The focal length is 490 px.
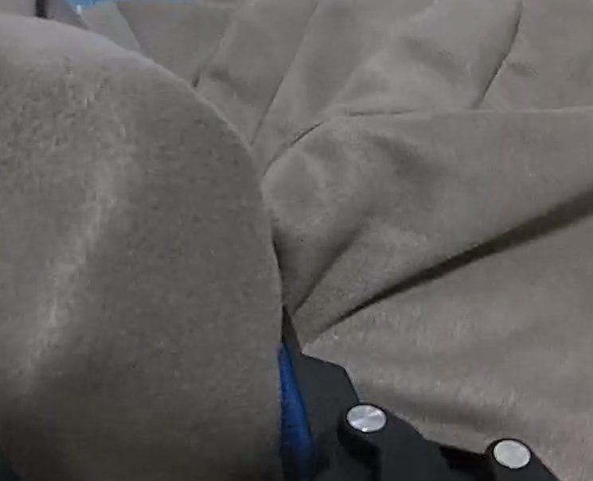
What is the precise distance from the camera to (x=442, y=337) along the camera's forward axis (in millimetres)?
156

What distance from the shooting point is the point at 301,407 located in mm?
89

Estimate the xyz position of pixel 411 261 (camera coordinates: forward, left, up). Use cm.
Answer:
(15.8, -3.8, -0.7)

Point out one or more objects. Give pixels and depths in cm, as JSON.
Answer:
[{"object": "grey garment", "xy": [108, 223], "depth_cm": 7.8}]

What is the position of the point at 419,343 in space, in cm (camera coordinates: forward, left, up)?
(15.6, -4.1, -3.4)

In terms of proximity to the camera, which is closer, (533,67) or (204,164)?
(204,164)

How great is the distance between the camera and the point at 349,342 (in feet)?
0.508

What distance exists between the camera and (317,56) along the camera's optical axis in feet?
0.645

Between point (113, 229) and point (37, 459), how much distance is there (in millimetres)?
41

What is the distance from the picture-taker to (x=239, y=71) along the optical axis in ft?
0.636

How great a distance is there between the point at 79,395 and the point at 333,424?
4.6 cm

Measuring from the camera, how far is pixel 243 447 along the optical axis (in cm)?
8.6

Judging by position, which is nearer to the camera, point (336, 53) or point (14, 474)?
point (14, 474)

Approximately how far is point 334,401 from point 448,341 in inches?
3.00

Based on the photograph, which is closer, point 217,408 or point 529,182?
point 217,408

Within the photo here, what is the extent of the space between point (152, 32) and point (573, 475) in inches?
10.01

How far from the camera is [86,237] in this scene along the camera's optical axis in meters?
0.076

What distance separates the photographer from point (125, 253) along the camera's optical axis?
0.261ft
